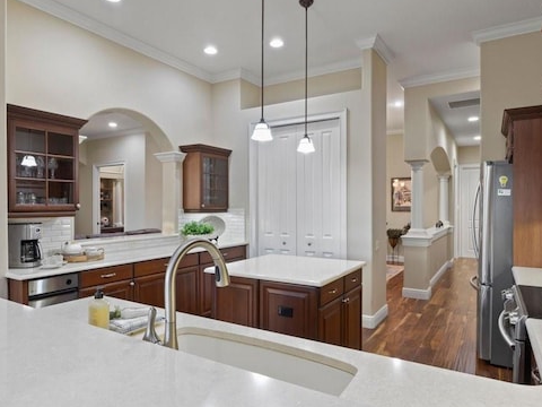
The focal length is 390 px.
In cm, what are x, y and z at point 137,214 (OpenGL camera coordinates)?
(-262, -21, -757)

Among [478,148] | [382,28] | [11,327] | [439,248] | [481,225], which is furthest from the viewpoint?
[478,148]

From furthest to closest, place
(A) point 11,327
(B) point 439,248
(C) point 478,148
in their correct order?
(C) point 478,148, (B) point 439,248, (A) point 11,327

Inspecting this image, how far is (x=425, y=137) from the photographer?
221 inches

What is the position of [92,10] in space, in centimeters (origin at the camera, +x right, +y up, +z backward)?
(-172, 185, -364)

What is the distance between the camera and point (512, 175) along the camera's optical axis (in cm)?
317

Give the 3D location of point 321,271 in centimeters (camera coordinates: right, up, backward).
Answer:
(38, -51, -294)

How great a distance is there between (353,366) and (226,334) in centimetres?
52

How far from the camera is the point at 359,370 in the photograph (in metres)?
1.15

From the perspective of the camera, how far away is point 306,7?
357 cm

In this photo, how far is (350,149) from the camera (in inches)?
176

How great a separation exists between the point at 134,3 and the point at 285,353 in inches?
136

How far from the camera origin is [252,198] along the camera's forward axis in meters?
5.16

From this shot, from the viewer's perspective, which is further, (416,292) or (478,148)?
(478,148)

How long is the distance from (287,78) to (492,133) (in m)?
2.70

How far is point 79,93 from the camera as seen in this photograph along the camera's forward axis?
3771mm

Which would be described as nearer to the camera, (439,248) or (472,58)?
(472,58)

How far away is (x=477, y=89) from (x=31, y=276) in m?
5.44

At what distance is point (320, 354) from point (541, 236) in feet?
8.37

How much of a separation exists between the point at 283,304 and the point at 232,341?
52.7 inches

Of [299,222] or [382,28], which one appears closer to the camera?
[382,28]

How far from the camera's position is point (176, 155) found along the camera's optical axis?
16.2 feet

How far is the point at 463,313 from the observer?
16.2 ft
